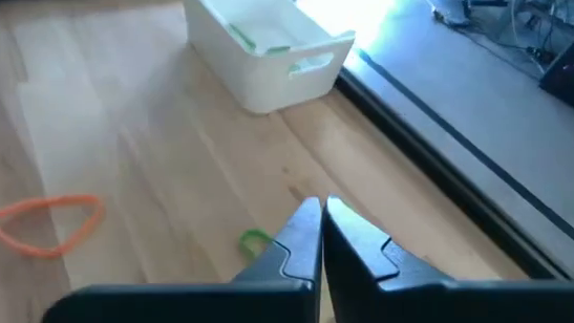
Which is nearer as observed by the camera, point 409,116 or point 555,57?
point 409,116

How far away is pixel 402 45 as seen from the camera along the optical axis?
2299 millimetres

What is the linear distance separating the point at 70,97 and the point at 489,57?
2.758 m

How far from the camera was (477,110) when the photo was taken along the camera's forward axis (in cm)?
194.3

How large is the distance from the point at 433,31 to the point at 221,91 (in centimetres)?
259.5

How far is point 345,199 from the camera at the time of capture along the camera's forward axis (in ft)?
1.037

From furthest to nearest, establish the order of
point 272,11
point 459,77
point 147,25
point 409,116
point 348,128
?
point 459,77 → point 409,116 → point 272,11 → point 147,25 → point 348,128

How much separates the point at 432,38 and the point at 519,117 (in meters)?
0.859

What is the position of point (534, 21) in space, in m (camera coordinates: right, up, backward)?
(2.046, 1.157, -2.717)

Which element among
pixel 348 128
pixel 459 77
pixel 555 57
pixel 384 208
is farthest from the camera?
pixel 555 57

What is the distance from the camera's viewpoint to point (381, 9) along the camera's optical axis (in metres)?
2.623

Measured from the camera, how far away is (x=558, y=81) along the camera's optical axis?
7.143 feet

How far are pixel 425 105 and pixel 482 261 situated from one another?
1.749 meters

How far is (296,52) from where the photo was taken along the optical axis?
31.9cm

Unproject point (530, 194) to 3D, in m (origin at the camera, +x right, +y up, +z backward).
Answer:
(1.153, -0.157, -1.579)

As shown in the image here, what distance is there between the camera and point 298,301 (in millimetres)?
34

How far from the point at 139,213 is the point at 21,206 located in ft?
0.274

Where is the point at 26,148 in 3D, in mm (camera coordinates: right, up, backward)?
(-223, 11, -293)

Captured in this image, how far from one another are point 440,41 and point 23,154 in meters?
2.667

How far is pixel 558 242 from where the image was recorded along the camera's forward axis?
142.3cm

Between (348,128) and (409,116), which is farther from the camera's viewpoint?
(409,116)

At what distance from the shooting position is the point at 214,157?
0.322 metres
